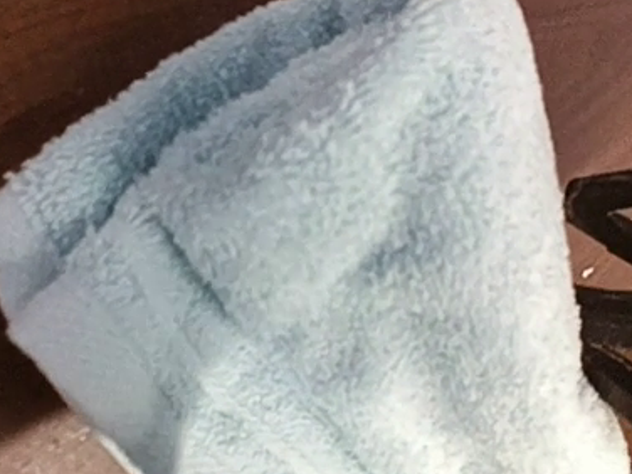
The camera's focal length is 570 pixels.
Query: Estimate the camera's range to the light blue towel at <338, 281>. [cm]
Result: 10 centimeters
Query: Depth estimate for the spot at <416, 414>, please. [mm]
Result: 123 millimeters
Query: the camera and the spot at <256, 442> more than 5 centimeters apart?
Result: yes
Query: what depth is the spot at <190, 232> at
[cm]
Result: 10 centimeters
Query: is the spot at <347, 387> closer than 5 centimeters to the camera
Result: no
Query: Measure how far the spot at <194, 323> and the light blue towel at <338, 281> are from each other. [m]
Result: 0.03 meters
